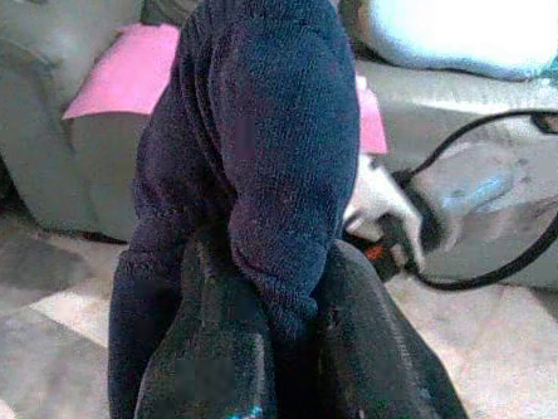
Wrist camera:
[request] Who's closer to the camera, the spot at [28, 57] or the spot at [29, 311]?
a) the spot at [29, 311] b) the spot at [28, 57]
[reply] b
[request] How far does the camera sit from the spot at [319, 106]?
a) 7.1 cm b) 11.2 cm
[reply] a
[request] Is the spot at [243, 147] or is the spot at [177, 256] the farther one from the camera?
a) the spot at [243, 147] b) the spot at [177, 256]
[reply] b
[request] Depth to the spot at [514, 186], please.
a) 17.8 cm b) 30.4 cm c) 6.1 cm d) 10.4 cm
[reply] b
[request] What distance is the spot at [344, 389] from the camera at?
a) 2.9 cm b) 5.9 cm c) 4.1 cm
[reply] b
